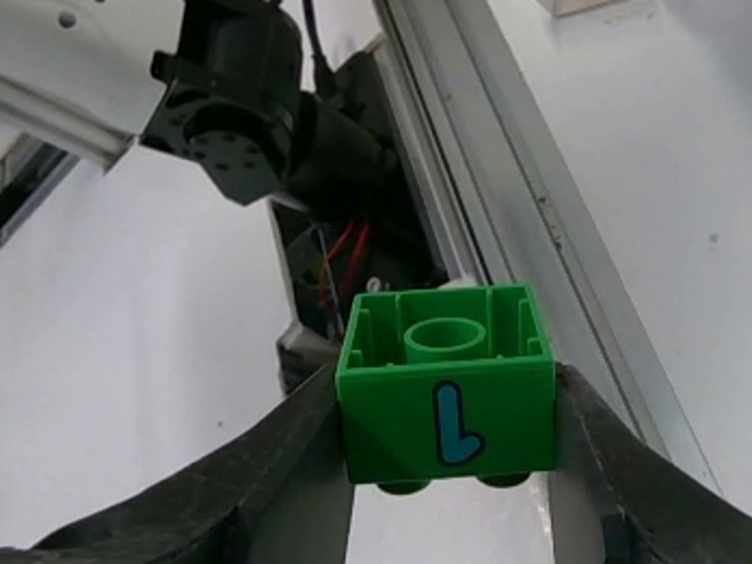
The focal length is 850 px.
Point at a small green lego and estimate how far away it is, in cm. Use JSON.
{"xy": [446, 372], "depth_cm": 12.4}
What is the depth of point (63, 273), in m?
0.753
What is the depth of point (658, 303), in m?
0.366
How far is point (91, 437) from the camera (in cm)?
62.6
